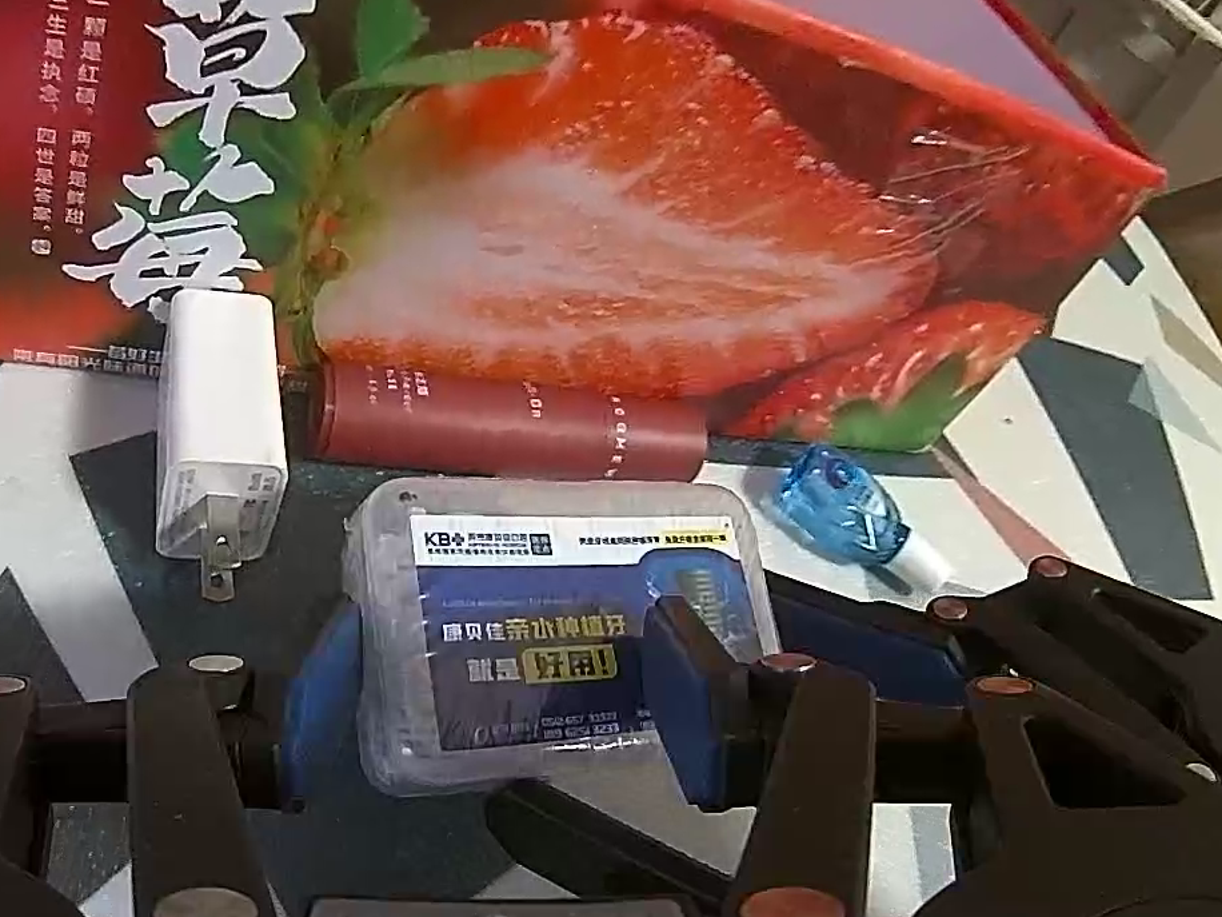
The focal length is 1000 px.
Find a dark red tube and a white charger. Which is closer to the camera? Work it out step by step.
Dark red tube: at (510, 422), depth: about 23.2 cm
White charger: at (219, 422), depth: about 18.8 cm
Compare the depths: 18.8 < 23.2
Closer: white charger
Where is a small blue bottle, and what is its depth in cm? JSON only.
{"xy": [837, 503], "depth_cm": 26.6}
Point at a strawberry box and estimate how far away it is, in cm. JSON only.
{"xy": [518, 148], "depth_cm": 19.4}
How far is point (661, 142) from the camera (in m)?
0.198
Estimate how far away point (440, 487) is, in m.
0.166
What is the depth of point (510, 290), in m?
0.224
